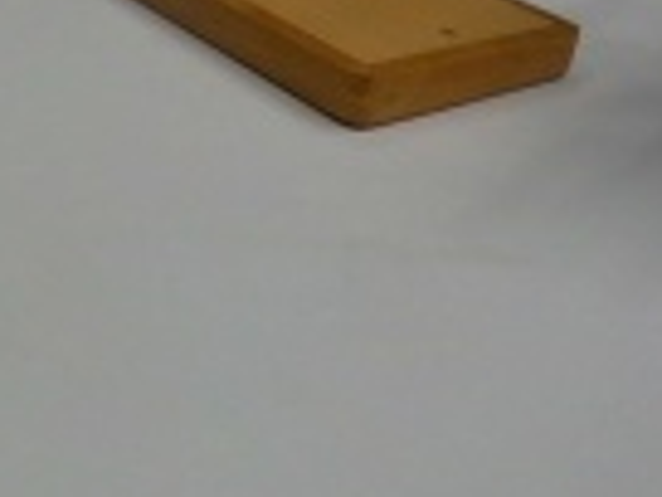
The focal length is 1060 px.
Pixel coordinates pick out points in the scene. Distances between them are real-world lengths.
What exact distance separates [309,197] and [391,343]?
0.076 m

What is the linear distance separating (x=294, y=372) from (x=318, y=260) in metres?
0.052

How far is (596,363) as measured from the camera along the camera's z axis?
278 millimetres

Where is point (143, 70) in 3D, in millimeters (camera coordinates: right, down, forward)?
(-72, -68, 399)

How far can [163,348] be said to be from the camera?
25.7cm

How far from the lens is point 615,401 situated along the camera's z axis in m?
0.266

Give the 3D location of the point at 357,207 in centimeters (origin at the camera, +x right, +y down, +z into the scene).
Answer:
(0.7, -1.3, 33.1)

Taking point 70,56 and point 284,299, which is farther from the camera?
point 70,56

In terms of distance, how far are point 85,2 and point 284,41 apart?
11.1cm

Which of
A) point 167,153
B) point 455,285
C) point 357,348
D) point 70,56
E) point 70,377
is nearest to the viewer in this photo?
point 70,377

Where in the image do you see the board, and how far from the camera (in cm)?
(343, 7), 42.0 cm

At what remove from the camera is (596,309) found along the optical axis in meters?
0.301

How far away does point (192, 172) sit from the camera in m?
0.335

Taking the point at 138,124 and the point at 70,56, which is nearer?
the point at 138,124

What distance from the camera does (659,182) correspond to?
373mm

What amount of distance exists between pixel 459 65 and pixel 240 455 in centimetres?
21.4

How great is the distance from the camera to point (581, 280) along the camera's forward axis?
0.311 metres

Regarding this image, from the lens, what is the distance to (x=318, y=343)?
0.879 ft
